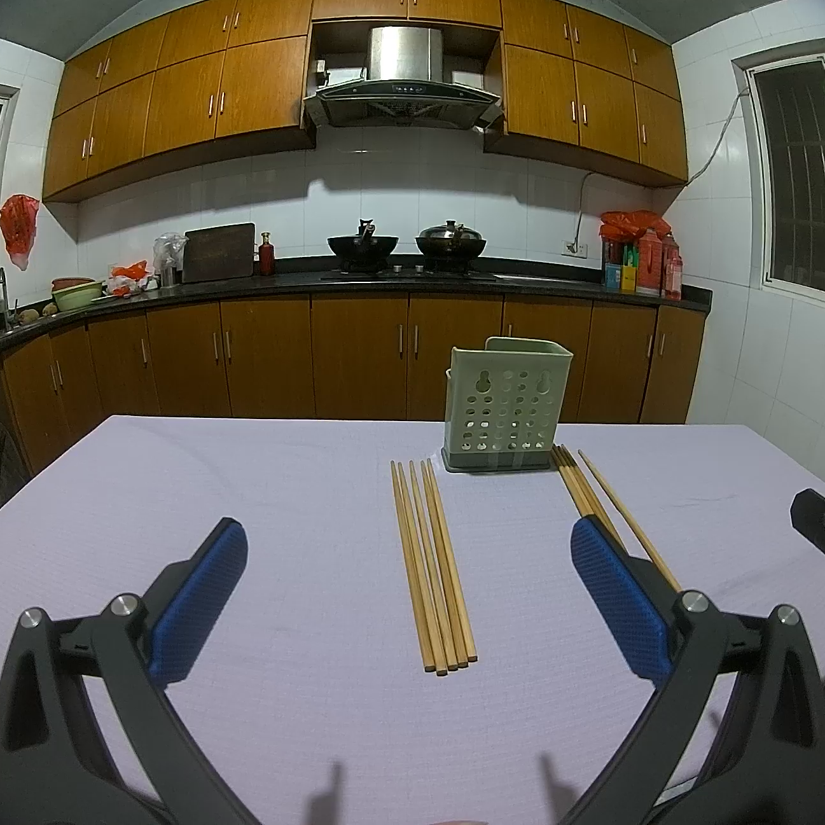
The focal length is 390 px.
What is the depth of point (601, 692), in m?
0.189
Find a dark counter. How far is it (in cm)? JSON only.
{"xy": [350, 285], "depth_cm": 147.4}
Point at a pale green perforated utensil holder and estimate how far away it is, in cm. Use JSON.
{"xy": [506, 406], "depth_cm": 43.2}
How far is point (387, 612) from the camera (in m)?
0.268
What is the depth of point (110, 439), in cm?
49.1
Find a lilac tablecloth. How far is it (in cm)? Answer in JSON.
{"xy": [286, 635], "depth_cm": 24.0}
